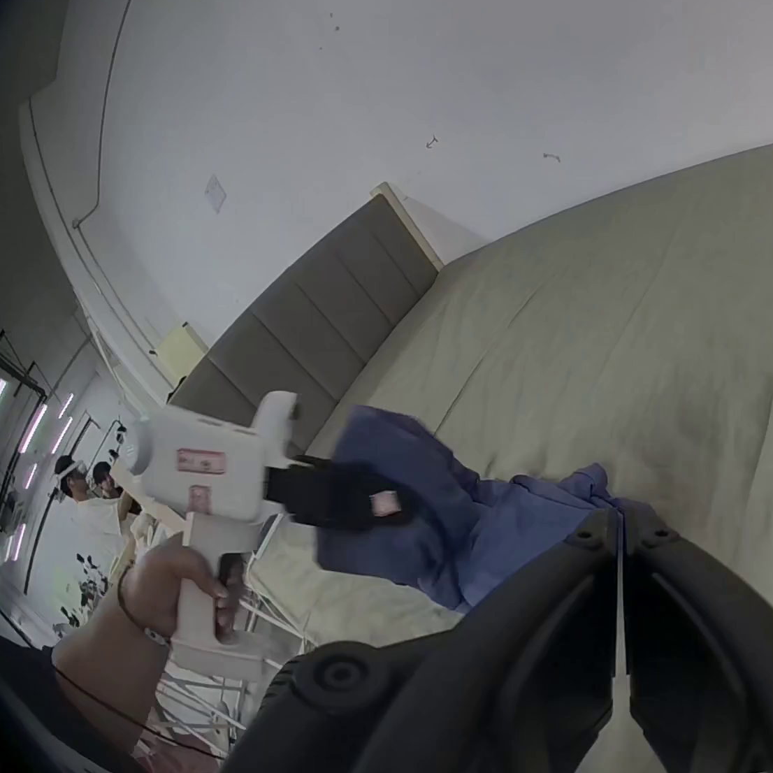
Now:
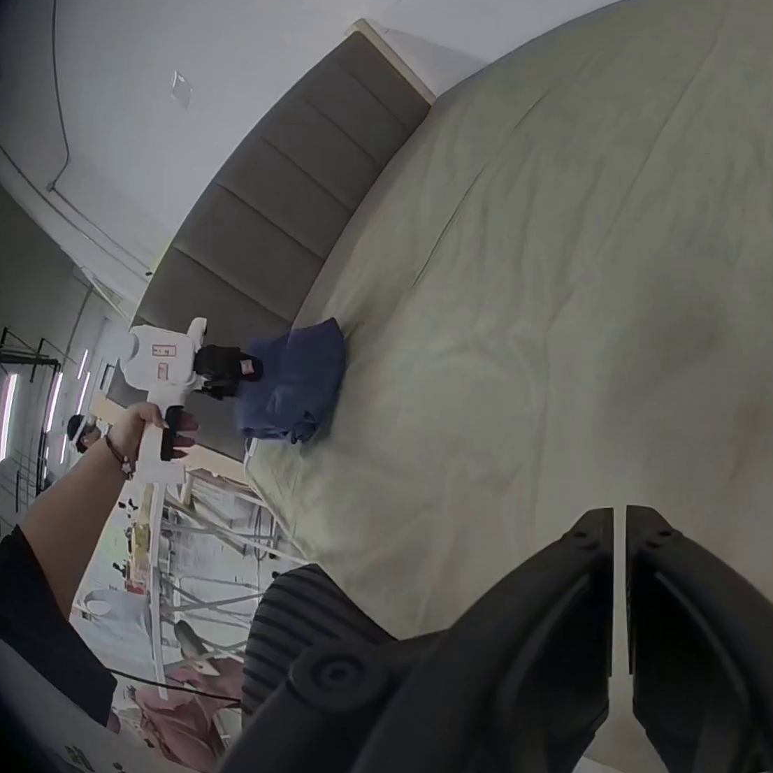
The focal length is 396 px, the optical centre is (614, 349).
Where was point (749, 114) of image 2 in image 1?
[676, 334]
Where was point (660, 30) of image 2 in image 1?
[626, 239]
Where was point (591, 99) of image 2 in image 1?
[568, 307]
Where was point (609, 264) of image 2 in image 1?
[571, 451]
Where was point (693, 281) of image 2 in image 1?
[623, 466]
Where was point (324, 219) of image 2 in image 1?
[342, 365]
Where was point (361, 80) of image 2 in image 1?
[381, 241]
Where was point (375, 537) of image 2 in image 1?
[389, 631]
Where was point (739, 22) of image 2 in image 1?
[684, 236]
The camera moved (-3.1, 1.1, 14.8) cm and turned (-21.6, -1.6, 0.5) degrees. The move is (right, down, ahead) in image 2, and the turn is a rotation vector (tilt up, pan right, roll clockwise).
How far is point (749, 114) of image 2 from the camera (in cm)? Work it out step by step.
Same point in image 1: (676, 334)
Lens distortion: too large to triangulate
Depth by eye ≈ 30.5 cm
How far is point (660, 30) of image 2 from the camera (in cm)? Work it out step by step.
Same point in image 1: (626, 239)
Lens distortion: too large to triangulate
Depth by eye ≈ 49.2 cm
